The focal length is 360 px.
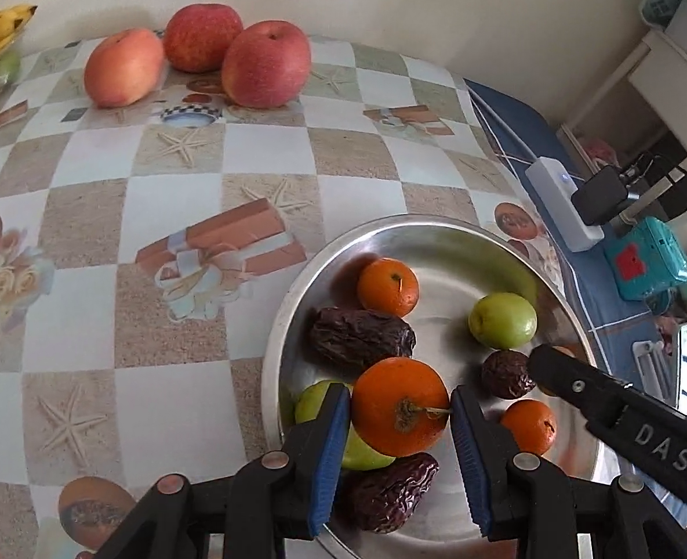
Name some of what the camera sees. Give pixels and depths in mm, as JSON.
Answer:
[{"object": "steel bowl", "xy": [298, 297], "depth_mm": 167}, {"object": "orange tangerine", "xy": [399, 407], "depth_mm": 104}]

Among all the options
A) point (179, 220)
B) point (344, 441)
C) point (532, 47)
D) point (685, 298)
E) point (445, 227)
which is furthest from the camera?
point (532, 47)

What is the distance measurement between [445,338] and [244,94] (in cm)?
23.3

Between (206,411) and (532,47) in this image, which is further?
(532,47)

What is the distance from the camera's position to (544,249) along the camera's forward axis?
27.9 centimetres

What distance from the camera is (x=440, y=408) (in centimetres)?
10.5

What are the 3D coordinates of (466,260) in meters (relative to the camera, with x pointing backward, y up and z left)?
(-0.234, 0.014, -0.084)

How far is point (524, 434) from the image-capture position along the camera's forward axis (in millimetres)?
172

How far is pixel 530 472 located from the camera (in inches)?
2.46

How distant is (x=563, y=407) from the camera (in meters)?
0.207

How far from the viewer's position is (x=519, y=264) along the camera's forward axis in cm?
23.0

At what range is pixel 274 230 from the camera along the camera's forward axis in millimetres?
212

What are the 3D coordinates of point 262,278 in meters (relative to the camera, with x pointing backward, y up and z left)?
(-0.199, 0.001, 0.046)

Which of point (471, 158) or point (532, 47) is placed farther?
point (532, 47)

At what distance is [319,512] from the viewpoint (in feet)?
0.220

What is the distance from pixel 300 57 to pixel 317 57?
0.362 feet

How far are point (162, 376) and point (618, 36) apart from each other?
701mm

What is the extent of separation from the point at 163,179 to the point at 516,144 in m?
0.382
